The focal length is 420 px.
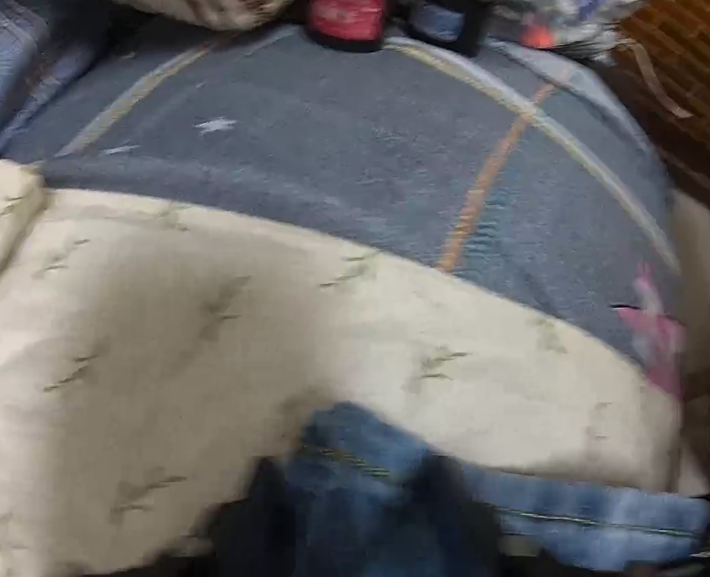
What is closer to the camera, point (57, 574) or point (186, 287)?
point (57, 574)

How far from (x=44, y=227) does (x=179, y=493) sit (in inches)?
5.45

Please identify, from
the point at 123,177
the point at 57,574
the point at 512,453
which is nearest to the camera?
the point at 57,574

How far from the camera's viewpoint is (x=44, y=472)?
0.10 m

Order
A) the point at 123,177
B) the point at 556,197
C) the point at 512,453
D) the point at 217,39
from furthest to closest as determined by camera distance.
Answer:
1. the point at 217,39
2. the point at 556,197
3. the point at 123,177
4. the point at 512,453

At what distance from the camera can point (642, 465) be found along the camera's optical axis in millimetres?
146

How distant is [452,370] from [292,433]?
0.07m

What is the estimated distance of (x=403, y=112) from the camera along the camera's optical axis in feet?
0.75

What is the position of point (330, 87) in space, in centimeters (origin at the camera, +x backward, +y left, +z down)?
(-23.2, 1.4, -12.2)

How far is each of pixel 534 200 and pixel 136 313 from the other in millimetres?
202

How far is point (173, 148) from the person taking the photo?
0.19 meters

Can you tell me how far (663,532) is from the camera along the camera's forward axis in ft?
0.30

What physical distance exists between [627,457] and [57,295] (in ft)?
0.84

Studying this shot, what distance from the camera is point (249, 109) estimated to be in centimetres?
21.0

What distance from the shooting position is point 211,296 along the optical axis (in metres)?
0.15

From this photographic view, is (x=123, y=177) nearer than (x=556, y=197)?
Yes

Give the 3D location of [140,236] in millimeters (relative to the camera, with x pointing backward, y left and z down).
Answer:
(-160, 89, -25)

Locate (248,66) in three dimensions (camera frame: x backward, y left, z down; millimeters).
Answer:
(-236, 66, -145)

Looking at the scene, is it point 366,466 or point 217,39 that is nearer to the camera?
point 366,466

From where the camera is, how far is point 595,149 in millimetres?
256

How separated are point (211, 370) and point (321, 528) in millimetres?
67

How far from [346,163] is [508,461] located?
0.493 feet

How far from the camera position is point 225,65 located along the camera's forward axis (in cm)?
23.5
